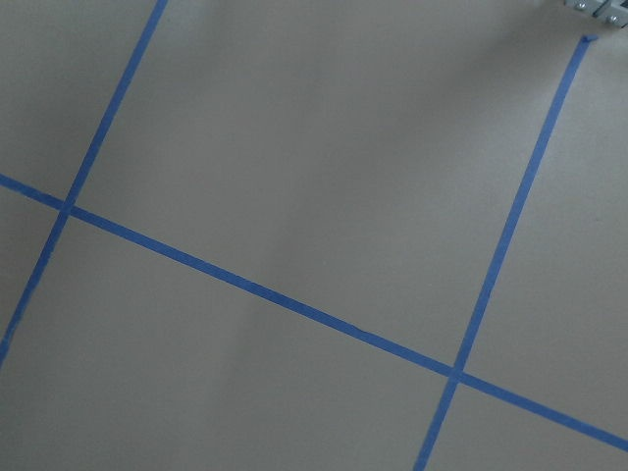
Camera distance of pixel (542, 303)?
425mm
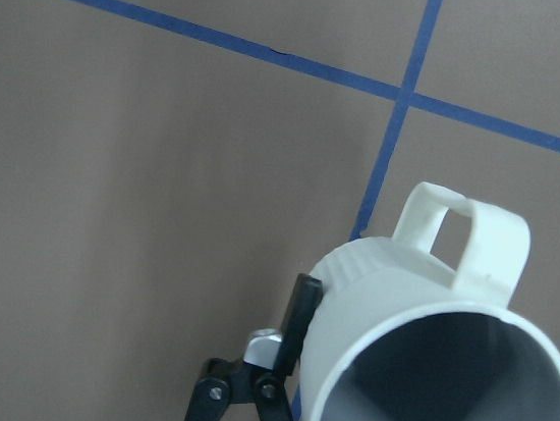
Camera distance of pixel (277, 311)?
358mm
